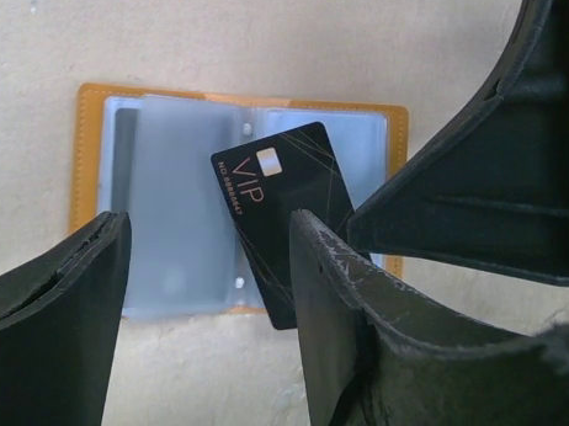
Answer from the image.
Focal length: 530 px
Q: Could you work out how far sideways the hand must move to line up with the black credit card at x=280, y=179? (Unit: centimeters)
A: Right: 2.6 cm.
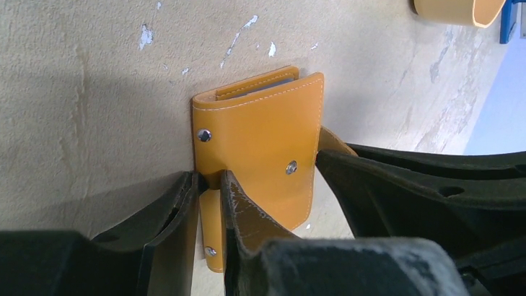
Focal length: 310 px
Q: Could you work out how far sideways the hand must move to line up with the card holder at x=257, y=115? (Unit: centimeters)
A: Right: 2.3 cm.
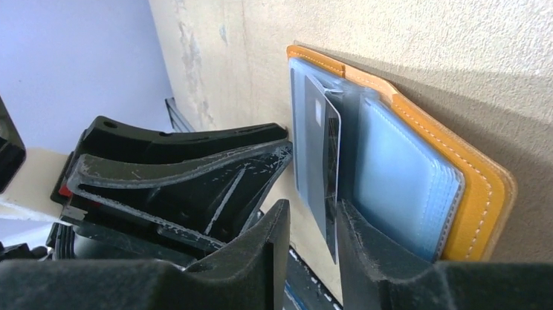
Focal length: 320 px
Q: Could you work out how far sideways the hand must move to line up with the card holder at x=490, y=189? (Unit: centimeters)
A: Right: 4.8 cm.
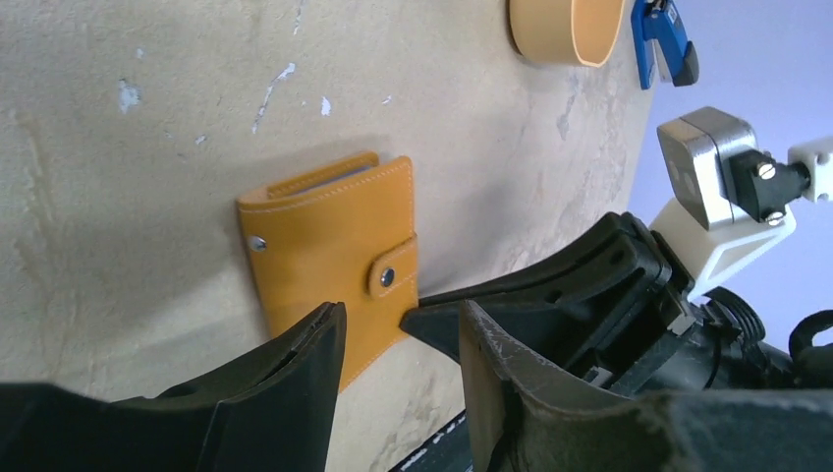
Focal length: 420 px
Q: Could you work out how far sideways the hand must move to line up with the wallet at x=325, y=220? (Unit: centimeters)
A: Left: 2.9 cm.
